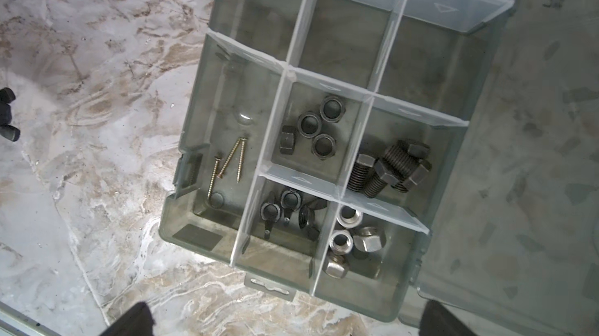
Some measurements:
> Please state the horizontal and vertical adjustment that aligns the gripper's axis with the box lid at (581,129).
right 0.244 m and up 0.007 m
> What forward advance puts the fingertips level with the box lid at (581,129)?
roughly 0.149 m
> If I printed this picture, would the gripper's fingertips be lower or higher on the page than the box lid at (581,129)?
lower
